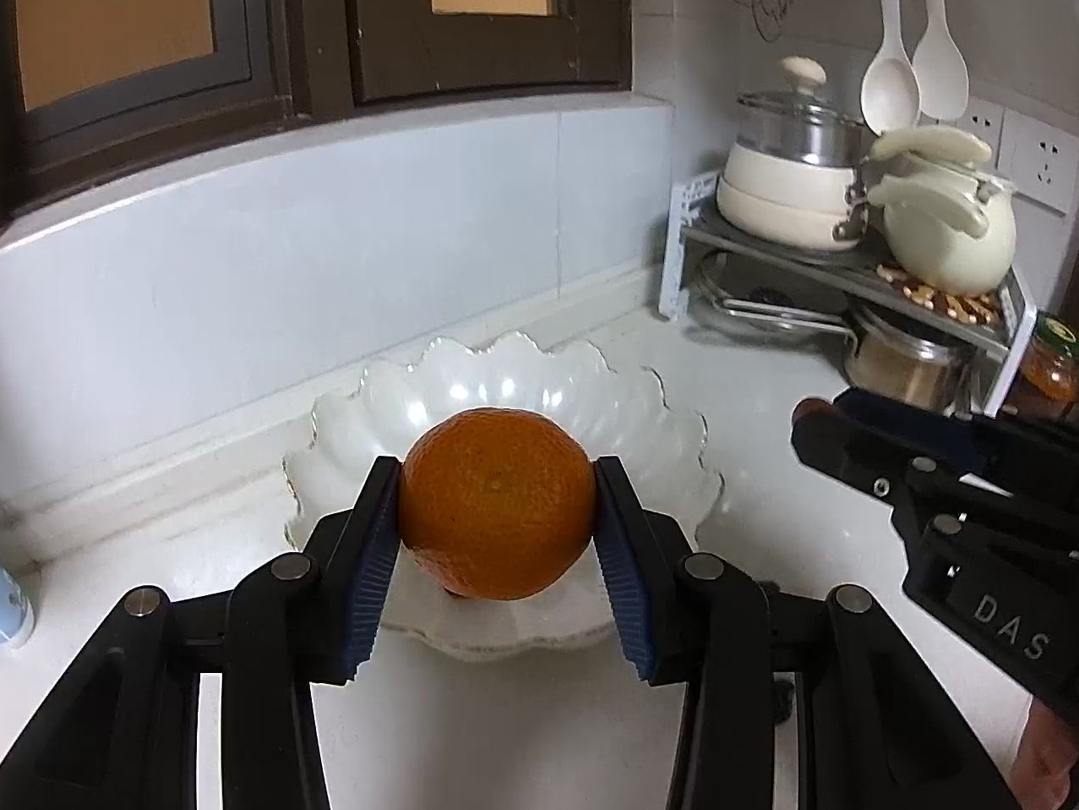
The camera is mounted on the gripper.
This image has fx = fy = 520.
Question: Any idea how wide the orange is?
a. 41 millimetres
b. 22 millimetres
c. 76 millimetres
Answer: a

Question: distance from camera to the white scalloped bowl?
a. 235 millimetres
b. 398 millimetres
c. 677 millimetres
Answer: b

